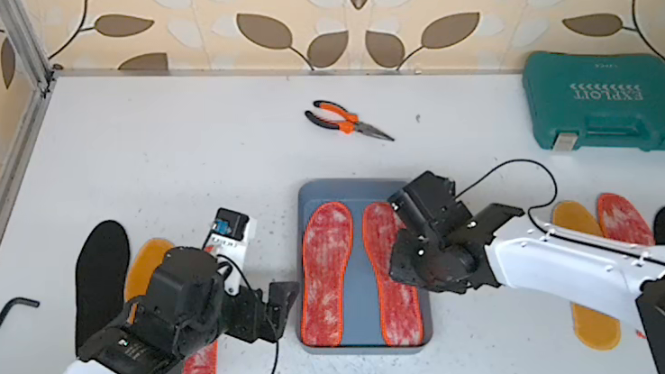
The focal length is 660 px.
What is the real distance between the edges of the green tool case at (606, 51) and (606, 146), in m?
0.18
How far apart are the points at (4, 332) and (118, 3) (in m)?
0.56
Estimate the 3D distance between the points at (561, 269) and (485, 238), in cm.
9.6
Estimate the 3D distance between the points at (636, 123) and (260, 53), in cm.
66.0
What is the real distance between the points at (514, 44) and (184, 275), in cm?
81.5
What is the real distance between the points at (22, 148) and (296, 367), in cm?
64.7
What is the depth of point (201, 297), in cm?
66.7
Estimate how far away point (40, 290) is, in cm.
95.2
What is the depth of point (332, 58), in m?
1.25
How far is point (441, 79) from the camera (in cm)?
122.5
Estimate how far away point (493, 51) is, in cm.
122.6
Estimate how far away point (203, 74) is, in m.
1.27
